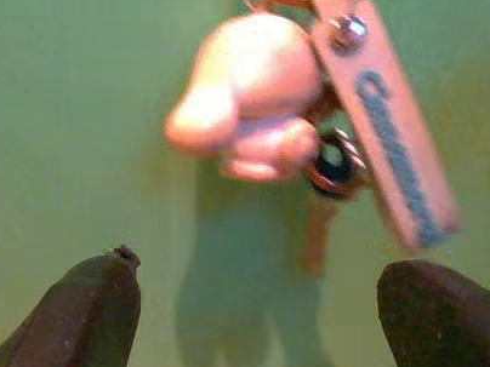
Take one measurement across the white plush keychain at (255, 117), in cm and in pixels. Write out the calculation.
Actual size ~ 5.4 cm
Edges: (173, 144), (403, 70)
Apparent size = sqrt((403 - 173)**2 + (144 - 70)**2) = 242 px
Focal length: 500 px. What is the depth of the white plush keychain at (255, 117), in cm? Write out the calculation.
Depth = focal length * actual size / apparent size = 500 * 5.4 / 242 = 11.2 cm
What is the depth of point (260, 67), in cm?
10.4
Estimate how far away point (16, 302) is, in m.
0.137
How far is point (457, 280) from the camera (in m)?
0.084
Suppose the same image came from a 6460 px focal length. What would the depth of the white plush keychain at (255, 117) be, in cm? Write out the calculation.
Depth = focal length * actual size / apparent size = 6460 * 5.4 / 242 = 144.1 cm
